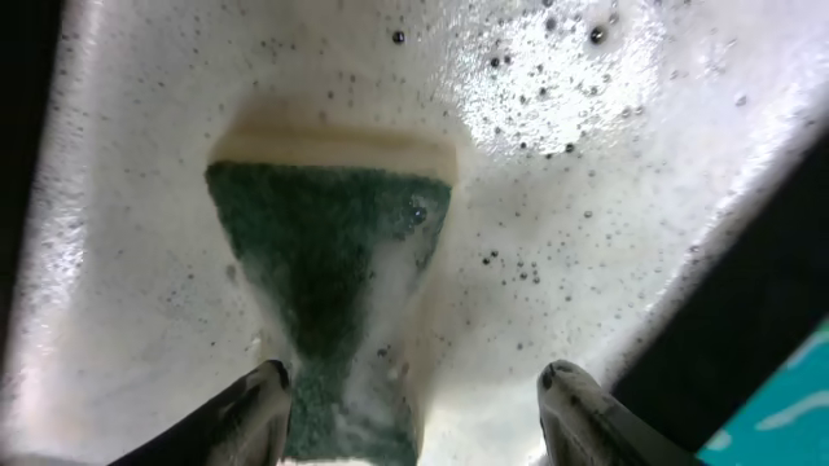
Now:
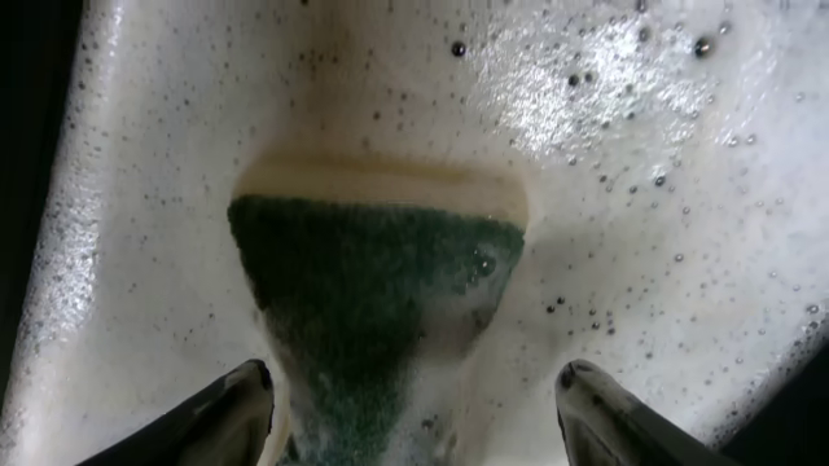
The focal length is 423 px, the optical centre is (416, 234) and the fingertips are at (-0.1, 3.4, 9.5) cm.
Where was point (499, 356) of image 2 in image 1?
[444, 299]
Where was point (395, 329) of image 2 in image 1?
[349, 270]
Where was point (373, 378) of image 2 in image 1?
[333, 312]
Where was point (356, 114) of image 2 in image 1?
[313, 93]
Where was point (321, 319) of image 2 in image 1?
[288, 263]
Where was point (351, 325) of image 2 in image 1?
[312, 267]
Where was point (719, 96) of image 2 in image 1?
[612, 75]
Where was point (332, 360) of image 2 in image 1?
[298, 296]
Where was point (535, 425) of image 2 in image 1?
[480, 364]
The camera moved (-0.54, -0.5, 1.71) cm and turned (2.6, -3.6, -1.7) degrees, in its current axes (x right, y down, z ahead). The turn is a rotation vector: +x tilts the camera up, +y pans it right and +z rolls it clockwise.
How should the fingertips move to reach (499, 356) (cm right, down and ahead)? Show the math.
Match in image 1: (444, 299)
Lens distortion: small
Corrected for the turn = (444, 299) rotated by (-2.6, 3.6, 1.7) degrees = (469, 320)
Parallax in y = 320 - 356 = -36 px
Pixels from centre = 320 - 234 = 86 px
Depth = (focal length * move down - pixels from centre * move ahead) / parallax = (423 * (-0.5) - 86 * 1.71) / (-36) = (-211.5 - 147.06) / (-36) = -358.56 / (-36) = 10.0 cm
Right of the camera = (x - centre x) * depth / focal length = (499 - 416) * 10.0 / 423 = 2.0 cm
Down from the camera = (y - centre y) * depth / focal length = (356 - 234) * 10.0 / 423 = 2.9 cm
Offset = (right, down, depth) - fingertips = (2.0, 2.9, 10.0) - (-0.1, 3.4, 9.5) = (2.1, -0.5, 0.5) cm
Is that point where the fingertips would close? maybe
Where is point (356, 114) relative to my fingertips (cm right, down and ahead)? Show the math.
Match in image 1: (313, 93)
Lens distortion: small, but the point shifts too little to triangulate reliably
Depth by eye ≈ 8.8 cm
Right of the camera = (x - centre x) * depth / focal length = (356 - 416) * 8.8 / 423 = -1.2 cm
Down from the camera = (y - centre y) * depth / focal length = (114 - 234) * 8.8 / 423 = -2.5 cm
Offset = (right, down, depth) - fingertips = (-1.2, -2.5, 8.8) - (-0.1, 3.4, 9.5) = (-1.1, -5.9, -0.7) cm
Is that point where the fingertips would close? no
